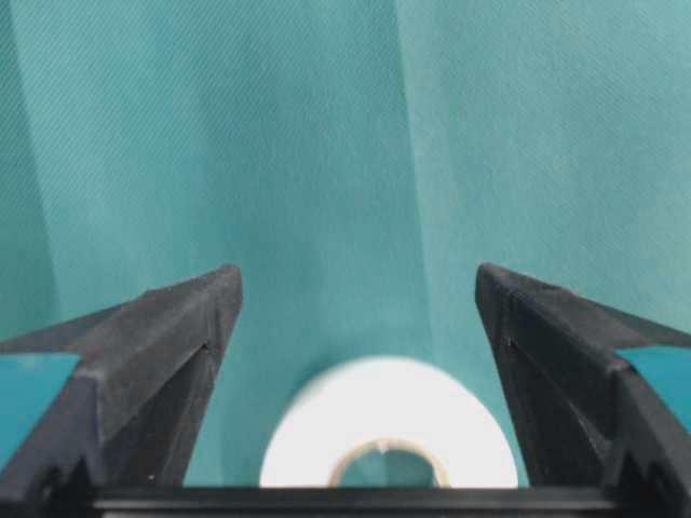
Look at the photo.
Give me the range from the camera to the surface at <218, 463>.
217 millimeters.

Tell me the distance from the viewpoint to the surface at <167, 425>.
131 millimeters.

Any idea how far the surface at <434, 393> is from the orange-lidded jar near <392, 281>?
Orange-lidded jar not found.

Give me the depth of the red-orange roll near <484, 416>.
Not in view.

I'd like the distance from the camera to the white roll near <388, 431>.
200 millimeters.

